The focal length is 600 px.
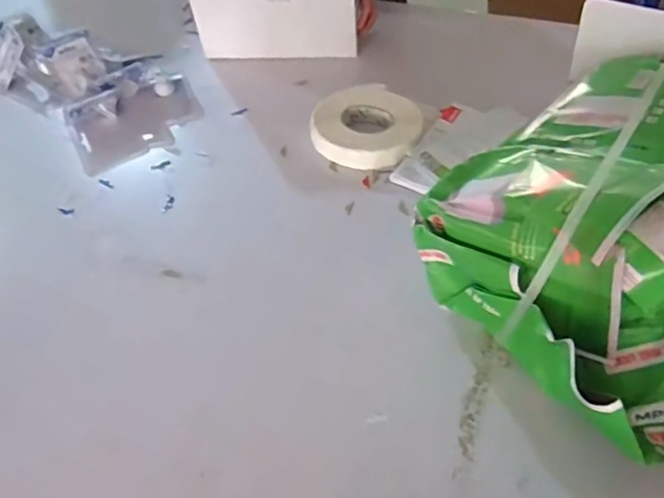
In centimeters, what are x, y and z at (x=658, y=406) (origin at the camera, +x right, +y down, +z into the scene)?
(30.6, 14.8, 54.0)

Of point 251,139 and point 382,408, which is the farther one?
point 251,139

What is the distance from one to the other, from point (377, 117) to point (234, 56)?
36.1 cm

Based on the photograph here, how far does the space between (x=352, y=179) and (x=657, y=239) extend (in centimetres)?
47.7

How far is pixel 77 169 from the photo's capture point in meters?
0.97

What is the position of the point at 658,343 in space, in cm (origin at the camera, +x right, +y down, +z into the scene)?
(30.8, 8.9, 54.3)

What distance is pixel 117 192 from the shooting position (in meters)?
0.93

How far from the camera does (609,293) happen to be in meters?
0.54

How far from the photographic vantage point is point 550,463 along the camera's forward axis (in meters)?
0.60

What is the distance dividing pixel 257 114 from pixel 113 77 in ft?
0.84

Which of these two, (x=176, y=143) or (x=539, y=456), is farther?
(x=176, y=143)

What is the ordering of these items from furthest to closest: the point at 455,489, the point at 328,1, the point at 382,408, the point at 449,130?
the point at 328,1 > the point at 449,130 > the point at 382,408 > the point at 455,489

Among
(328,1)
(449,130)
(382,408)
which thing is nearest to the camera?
(382,408)

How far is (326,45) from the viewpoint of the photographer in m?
1.11

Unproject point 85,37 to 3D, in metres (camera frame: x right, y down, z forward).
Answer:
(-0.449, -0.387, 1.126)

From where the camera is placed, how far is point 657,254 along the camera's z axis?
0.52m

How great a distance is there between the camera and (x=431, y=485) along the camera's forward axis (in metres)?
0.59

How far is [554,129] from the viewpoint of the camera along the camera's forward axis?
0.77 metres

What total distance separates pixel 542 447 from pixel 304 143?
59.4 centimetres

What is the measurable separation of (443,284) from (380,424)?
17.0 cm

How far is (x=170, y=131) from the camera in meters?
1.03

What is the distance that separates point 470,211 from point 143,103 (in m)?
0.71
